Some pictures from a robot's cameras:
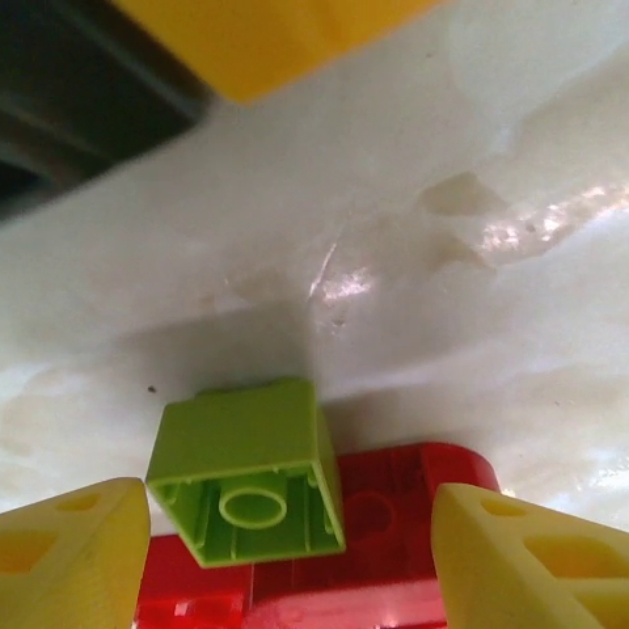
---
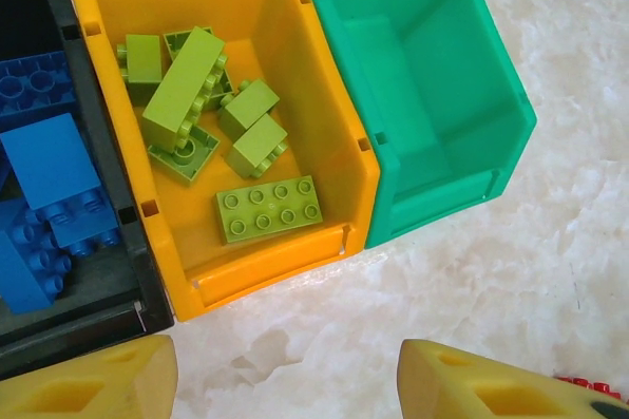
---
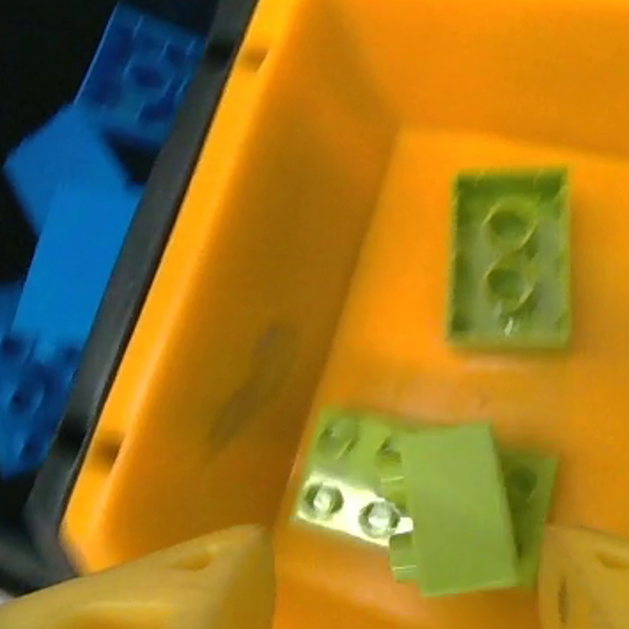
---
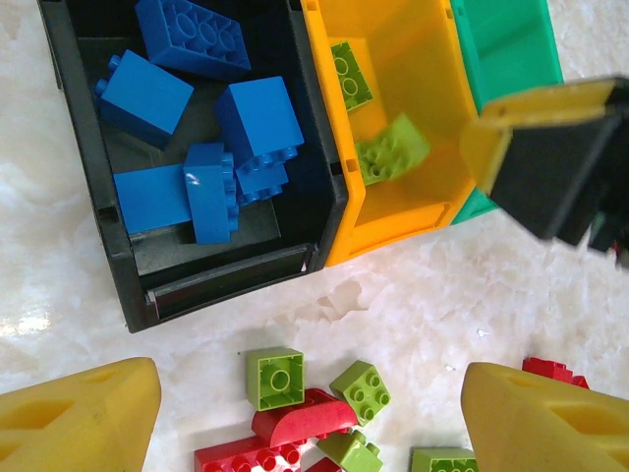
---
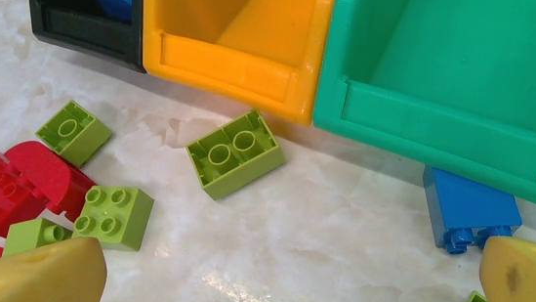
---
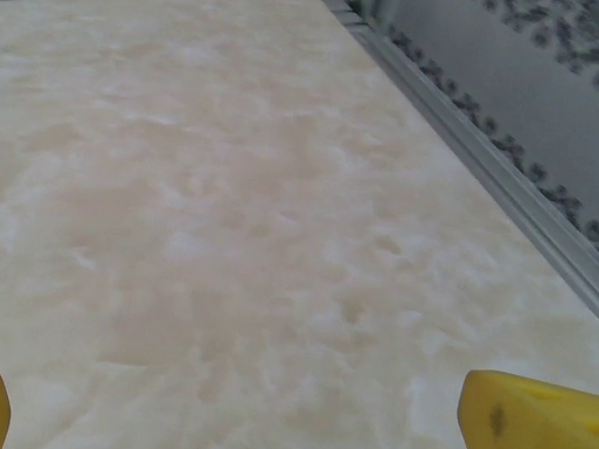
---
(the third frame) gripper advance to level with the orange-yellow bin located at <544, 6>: 9.4 cm.
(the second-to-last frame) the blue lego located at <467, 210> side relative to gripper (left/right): Right.
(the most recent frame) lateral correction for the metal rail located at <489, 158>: 19.7 cm right.
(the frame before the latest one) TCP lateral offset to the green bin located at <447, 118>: 7.0 cm right.
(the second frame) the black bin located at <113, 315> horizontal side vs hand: Left.
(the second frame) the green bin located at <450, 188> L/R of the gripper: Right.
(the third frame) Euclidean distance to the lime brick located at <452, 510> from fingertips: 7.3 cm.
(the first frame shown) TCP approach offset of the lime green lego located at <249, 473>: 0.5 cm.
